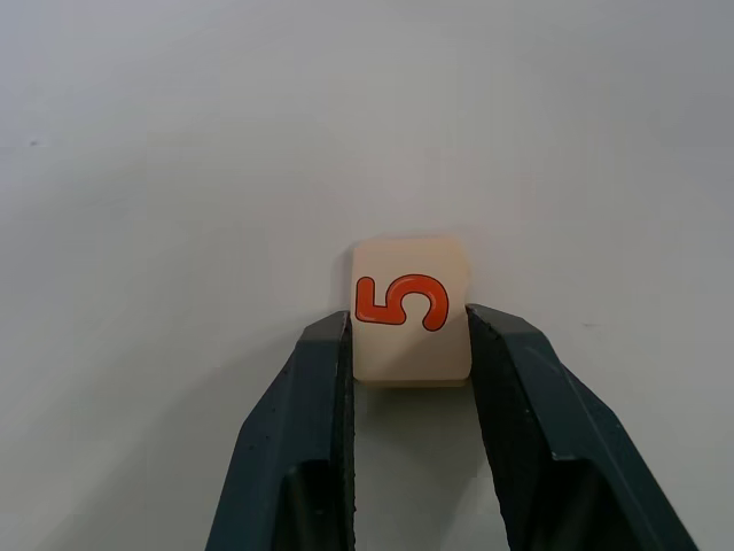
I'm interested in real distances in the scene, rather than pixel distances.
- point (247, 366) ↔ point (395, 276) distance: 0.042 meters
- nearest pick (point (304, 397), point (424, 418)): Point (304, 397)
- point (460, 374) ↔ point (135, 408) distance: 0.075 meters
